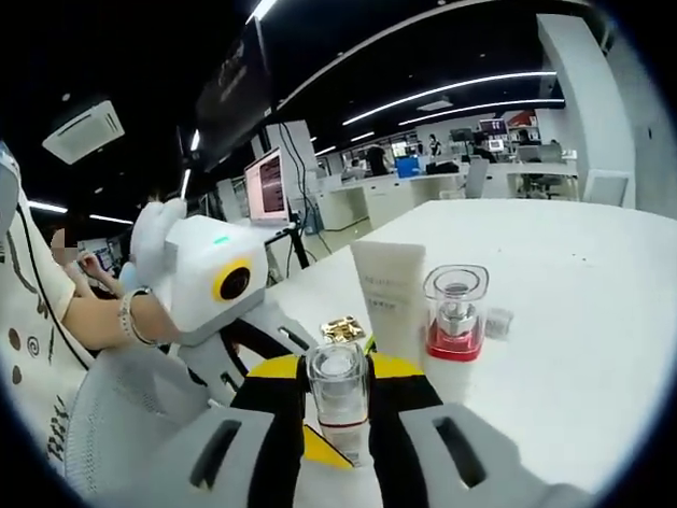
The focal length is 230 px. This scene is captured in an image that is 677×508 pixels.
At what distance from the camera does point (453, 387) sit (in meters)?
0.125

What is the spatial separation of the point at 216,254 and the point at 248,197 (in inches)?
33.80

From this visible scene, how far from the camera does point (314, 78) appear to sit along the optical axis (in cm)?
277.4

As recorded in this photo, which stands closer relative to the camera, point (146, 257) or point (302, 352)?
point (146, 257)

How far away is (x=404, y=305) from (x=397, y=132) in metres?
5.722

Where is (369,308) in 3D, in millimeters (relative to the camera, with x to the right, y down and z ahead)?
(24, 42, 170)

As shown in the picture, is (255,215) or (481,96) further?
(481,96)

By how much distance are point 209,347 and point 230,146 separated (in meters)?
0.693

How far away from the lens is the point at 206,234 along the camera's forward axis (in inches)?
4.37

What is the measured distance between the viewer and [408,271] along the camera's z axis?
0.132 meters

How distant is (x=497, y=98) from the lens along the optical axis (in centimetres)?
319.1

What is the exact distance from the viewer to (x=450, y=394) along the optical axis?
0.128 metres

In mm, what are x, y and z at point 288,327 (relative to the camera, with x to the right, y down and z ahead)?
(-38, 56, 165)

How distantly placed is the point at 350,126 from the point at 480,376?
5.545 m

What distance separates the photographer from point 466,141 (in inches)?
153.25

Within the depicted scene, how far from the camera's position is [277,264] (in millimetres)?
2175

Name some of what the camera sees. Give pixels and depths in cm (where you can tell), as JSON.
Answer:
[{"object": "white REVITALIFT tube", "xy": [389, 292], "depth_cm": 14.9}, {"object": "white mesh chair", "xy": [114, 415]}, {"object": "red label", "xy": [453, 344], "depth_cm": 11.8}, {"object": "small gold packet", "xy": [342, 327], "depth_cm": 36.8}]

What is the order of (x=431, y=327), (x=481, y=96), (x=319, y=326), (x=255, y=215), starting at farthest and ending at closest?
1. (x=481, y=96)
2. (x=255, y=215)
3. (x=319, y=326)
4. (x=431, y=327)
